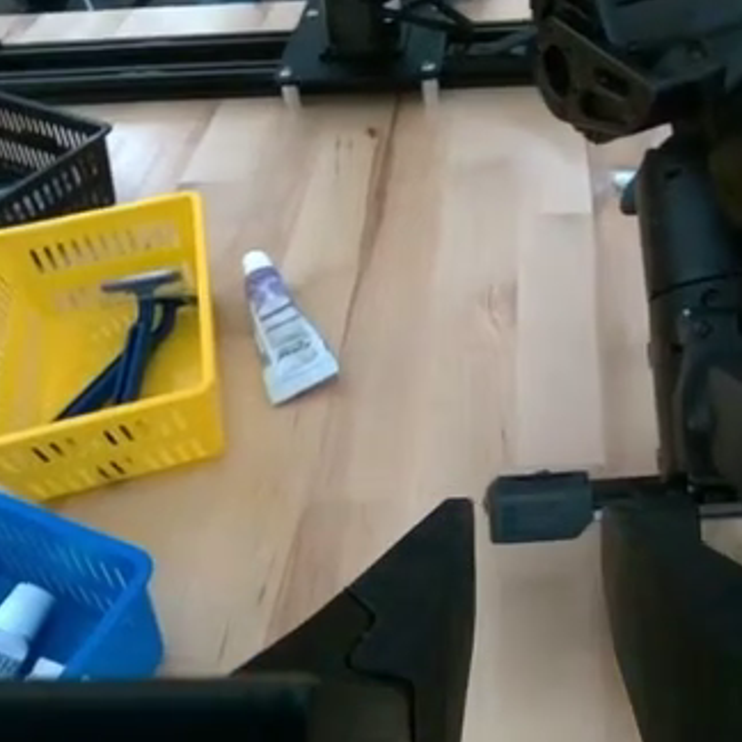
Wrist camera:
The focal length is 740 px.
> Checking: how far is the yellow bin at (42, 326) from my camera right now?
That's 397mm.
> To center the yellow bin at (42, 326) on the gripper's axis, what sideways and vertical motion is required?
It's 243mm left and 38mm down in the gripper's frame.
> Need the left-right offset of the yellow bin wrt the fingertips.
About 243mm left.
